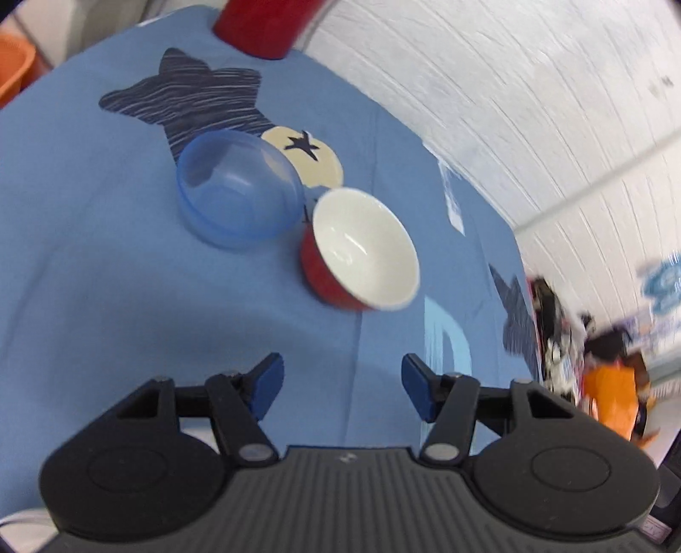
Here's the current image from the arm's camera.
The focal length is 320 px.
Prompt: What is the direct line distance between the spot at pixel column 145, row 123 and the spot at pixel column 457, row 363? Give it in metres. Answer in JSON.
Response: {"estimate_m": 0.42}

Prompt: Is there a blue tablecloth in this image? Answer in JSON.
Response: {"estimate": true}

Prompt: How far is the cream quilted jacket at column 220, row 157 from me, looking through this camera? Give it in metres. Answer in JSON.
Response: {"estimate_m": null}

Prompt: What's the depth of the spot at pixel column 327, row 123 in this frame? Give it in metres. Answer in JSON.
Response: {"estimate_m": 0.39}

